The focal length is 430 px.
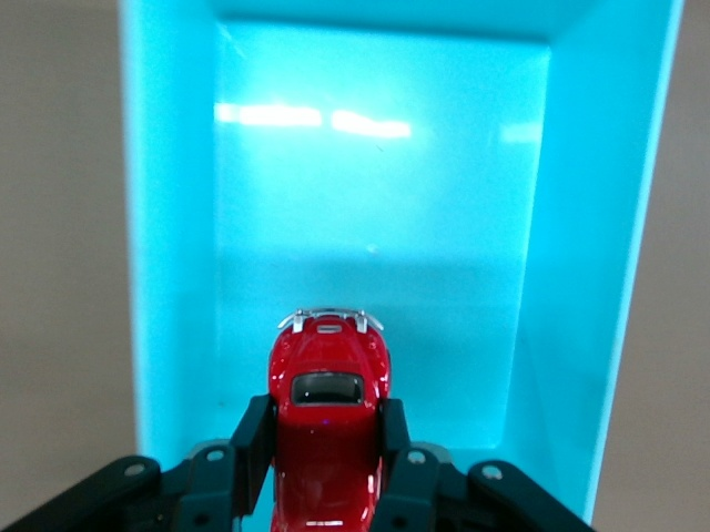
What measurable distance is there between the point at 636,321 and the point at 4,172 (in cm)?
45.9

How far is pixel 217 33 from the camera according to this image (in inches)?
10.75

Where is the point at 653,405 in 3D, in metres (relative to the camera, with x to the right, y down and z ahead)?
(0.232, 0.108, 0.333)

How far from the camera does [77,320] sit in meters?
0.302

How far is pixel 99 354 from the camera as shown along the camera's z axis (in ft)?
1.006

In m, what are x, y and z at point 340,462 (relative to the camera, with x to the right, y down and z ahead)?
(-0.006, 0.063, 0.138)

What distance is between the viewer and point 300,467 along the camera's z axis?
140 millimetres

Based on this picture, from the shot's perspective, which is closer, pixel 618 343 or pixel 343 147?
pixel 618 343

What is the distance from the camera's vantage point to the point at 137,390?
31.3 cm

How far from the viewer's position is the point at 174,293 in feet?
0.855

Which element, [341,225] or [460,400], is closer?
[341,225]

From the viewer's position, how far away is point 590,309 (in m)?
0.227

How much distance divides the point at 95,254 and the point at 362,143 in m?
0.199

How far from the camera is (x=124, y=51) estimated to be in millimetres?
275

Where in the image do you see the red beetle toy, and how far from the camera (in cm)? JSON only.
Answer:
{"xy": [328, 411], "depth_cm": 13.8}

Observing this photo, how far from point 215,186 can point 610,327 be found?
25.0cm

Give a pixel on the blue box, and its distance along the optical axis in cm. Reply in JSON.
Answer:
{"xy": [377, 200], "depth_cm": 29.6}

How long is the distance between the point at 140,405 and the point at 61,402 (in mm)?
130

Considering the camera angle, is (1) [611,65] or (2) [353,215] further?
(2) [353,215]
